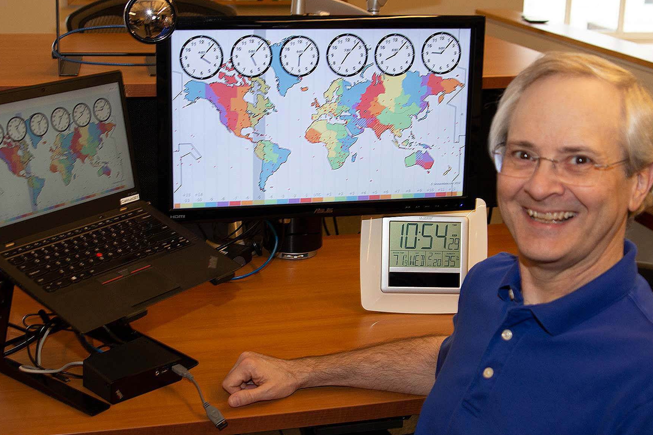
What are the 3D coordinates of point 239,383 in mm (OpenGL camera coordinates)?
(-130, -250, -1120)

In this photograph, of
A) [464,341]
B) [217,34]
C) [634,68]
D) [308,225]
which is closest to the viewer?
[464,341]

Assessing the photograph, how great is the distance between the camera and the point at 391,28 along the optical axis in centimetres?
130

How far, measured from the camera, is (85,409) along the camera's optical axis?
42.2 inches

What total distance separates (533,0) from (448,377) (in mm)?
5879

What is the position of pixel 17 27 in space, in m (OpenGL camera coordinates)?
(-1.91, 1.17, -4.58)

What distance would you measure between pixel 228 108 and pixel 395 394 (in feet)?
1.84

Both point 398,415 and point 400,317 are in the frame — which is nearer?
point 398,415

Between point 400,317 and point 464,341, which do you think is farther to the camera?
point 400,317

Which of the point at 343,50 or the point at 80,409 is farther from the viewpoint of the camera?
the point at 343,50

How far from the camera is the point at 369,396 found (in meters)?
1.14

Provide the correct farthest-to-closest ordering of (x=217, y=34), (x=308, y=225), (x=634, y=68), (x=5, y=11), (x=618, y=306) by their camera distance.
(x=5, y=11) → (x=634, y=68) → (x=308, y=225) → (x=217, y=34) → (x=618, y=306)

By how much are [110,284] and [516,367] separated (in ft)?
2.21

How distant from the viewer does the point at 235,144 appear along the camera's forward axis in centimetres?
131

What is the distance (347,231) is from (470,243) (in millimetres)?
1118

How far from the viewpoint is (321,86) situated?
4.30 ft

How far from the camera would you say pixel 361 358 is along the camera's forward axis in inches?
46.2

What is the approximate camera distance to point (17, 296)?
4.66ft

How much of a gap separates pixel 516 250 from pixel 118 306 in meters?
0.86

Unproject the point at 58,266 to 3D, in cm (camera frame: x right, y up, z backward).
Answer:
(-44, -8, -123)

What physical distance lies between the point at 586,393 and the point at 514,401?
91 millimetres

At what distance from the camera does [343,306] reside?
55.0 inches

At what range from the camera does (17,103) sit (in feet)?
3.95
